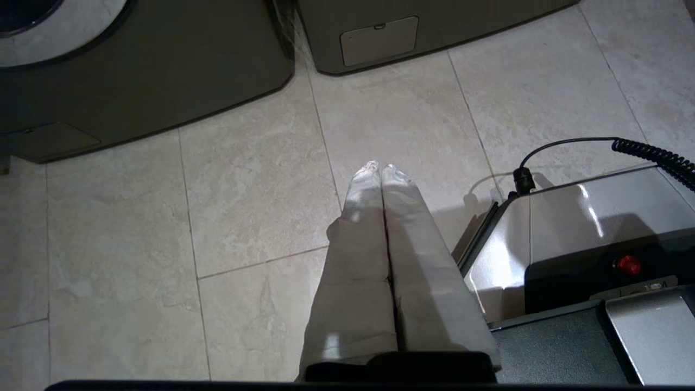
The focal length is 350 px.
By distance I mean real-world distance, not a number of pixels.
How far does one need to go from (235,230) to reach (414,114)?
19.00 inches

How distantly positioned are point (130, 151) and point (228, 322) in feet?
1.556

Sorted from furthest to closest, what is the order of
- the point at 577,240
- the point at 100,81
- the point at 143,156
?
the point at 143,156 > the point at 100,81 > the point at 577,240

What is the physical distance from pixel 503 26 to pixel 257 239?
2.456 feet

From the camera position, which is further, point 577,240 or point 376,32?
point 376,32

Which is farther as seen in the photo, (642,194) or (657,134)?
(657,134)

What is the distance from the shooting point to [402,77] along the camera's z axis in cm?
83.2

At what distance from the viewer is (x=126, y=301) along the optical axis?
2.584 ft

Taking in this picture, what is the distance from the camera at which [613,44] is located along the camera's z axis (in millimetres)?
807

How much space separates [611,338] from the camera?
242 millimetres

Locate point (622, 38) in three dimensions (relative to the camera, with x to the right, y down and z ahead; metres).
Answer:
(0.645, -0.372, 0.809)

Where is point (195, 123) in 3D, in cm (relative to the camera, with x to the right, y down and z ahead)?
(-35.9, -18.3, 84.8)

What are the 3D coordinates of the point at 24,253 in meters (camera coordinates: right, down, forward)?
(-0.760, 0.131, 0.835)

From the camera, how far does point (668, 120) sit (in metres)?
0.755

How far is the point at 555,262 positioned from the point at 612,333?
0.822 ft

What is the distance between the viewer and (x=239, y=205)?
0.801 metres

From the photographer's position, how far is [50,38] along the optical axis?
49.5 centimetres

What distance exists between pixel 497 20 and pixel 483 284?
2.042 ft

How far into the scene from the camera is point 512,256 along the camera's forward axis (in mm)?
479

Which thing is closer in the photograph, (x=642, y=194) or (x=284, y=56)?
(x=642, y=194)

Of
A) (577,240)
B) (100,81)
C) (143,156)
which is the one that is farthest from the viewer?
(143,156)

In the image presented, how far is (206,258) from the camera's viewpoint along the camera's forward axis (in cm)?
78.6

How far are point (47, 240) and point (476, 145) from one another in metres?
1.023
